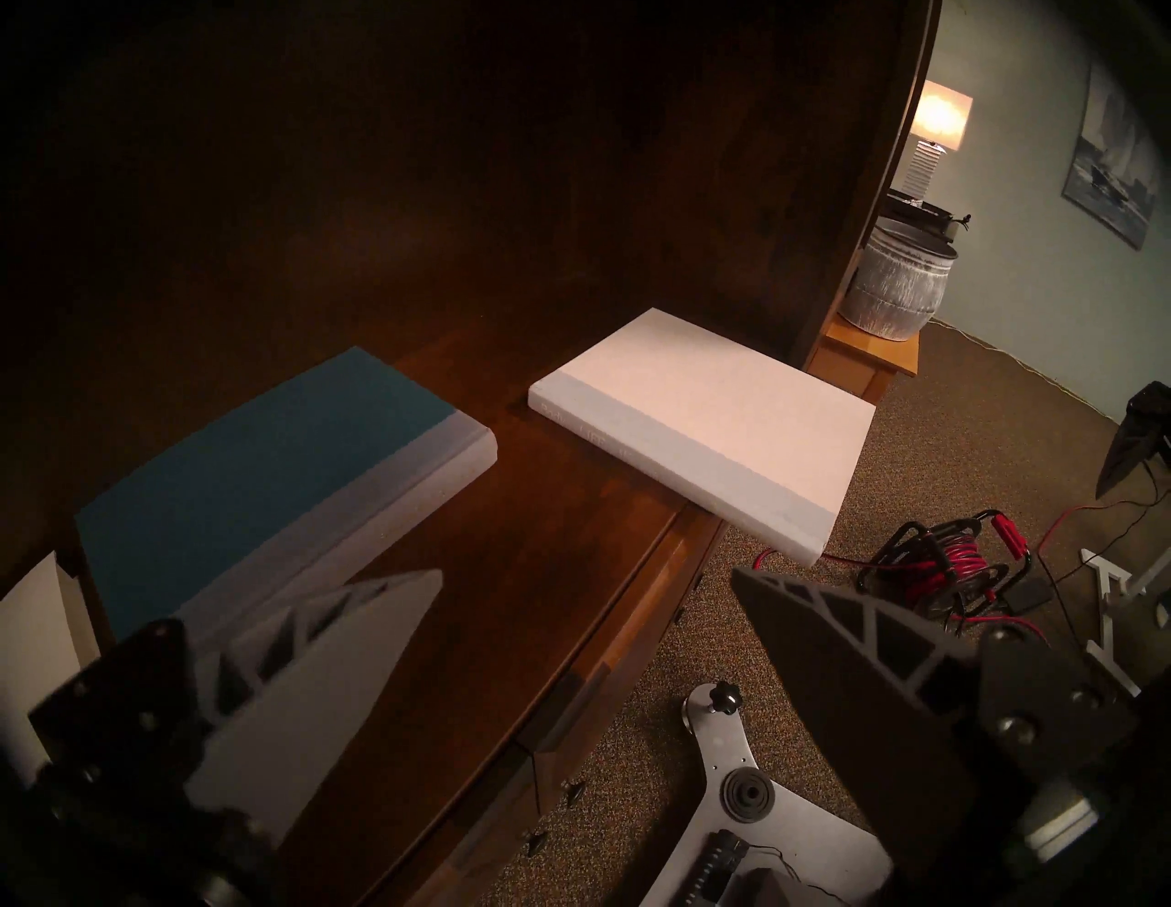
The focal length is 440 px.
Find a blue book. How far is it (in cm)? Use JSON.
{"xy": [298, 486], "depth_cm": 24.9}
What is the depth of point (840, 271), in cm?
37.1
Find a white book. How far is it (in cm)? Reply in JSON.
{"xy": [754, 439], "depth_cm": 32.9}
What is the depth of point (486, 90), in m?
0.323
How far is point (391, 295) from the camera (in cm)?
35.7
